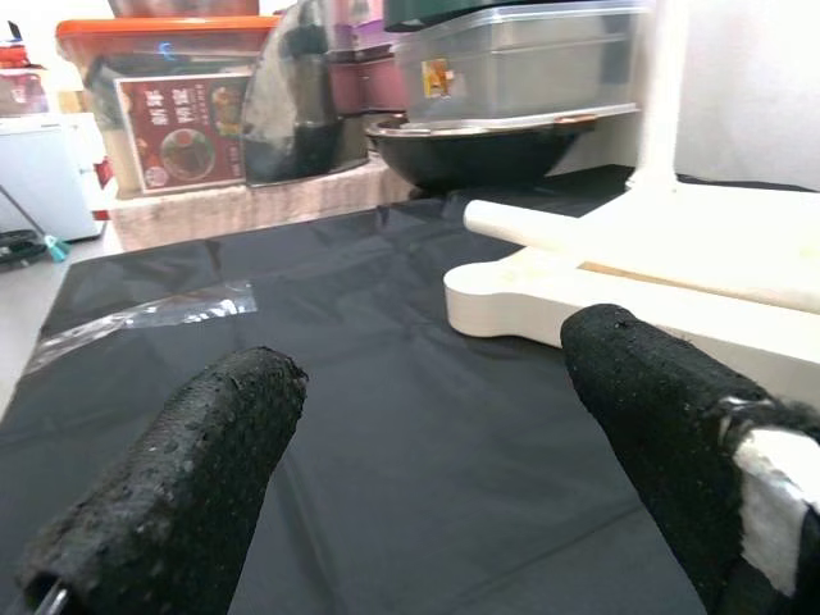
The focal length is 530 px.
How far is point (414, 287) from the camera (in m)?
0.445
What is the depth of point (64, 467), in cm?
26.1
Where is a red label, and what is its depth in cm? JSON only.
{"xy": [183, 121], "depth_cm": 91.8}
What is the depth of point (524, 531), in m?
0.209
